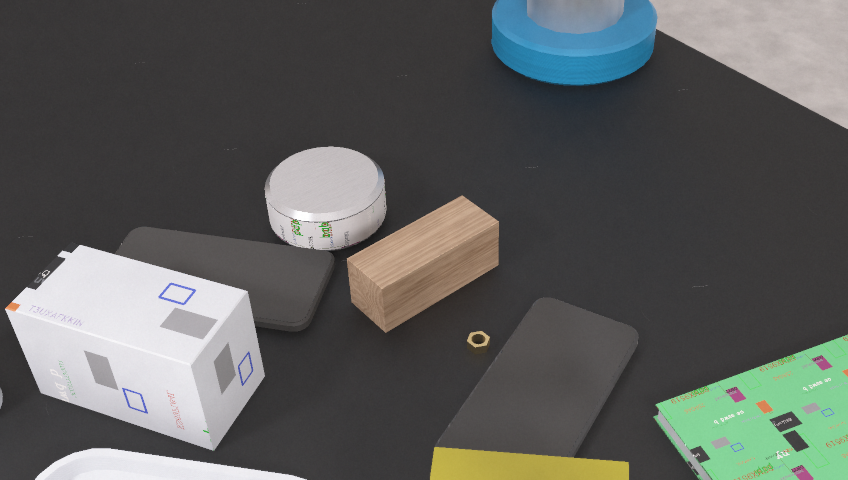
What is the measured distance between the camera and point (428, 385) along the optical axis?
62.9cm

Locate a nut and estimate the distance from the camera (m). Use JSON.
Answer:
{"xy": [476, 338], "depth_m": 0.653}

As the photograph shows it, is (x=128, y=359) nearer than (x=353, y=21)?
Yes

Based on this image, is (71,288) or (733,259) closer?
(71,288)

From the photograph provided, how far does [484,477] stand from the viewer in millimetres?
484

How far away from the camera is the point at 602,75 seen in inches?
34.01

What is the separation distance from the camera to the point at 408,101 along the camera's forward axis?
0.86 meters

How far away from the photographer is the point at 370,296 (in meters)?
0.66

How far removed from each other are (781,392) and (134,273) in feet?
1.26

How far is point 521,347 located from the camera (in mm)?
638

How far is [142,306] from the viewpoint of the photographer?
0.58m

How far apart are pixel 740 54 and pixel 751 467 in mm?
1713

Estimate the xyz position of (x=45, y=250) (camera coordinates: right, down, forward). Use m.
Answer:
(-0.270, 0.007, 0.735)

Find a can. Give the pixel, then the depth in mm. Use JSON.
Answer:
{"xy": [326, 198], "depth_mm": 713}

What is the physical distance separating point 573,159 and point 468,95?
12.2 cm

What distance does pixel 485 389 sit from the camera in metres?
0.61

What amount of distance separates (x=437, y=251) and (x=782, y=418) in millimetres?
229

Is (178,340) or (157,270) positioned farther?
(157,270)

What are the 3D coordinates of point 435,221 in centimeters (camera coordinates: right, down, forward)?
(0.8, -1.2, 68.3)
